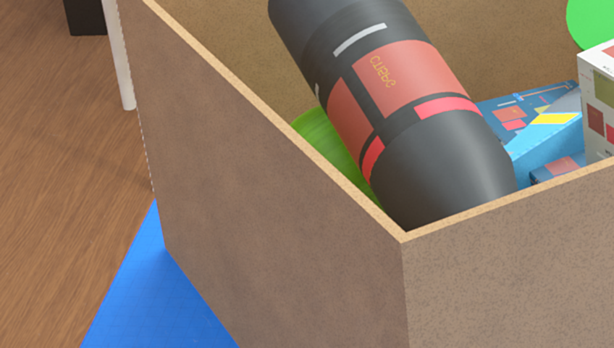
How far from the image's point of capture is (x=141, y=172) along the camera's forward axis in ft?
8.555

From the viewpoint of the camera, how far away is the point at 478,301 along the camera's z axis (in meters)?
0.446

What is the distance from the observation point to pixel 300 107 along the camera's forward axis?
0.740m

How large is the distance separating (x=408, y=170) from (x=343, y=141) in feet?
0.173

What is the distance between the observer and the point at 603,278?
18.48 inches

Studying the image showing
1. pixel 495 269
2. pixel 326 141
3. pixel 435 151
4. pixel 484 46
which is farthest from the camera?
pixel 484 46

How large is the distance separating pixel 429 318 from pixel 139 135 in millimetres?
2341

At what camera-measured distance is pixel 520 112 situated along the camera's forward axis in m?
0.690

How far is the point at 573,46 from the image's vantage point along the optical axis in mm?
810

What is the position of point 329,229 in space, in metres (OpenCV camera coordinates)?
(0.008, 0.020, 0.478)

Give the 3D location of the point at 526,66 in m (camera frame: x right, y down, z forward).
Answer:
(0.136, -0.066, 0.801)

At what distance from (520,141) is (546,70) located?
0.545ft

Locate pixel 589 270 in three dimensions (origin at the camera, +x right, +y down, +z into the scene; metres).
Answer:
(0.101, 0.035, 0.464)

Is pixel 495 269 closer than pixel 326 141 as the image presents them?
Yes

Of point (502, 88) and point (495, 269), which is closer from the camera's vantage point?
point (495, 269)

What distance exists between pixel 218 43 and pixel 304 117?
81 mm

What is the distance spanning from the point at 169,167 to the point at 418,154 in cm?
17.0

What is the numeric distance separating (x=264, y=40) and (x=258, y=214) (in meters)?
0.181

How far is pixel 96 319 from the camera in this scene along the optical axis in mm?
692

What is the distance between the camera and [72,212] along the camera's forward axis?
8.214ft

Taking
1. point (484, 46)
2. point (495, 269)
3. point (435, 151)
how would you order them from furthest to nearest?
1. point (484, 46)
2. point (435, 151)
3. point (495, 269)

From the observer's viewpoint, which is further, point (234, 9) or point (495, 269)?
point (234, 9)

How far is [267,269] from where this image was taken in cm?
56.8
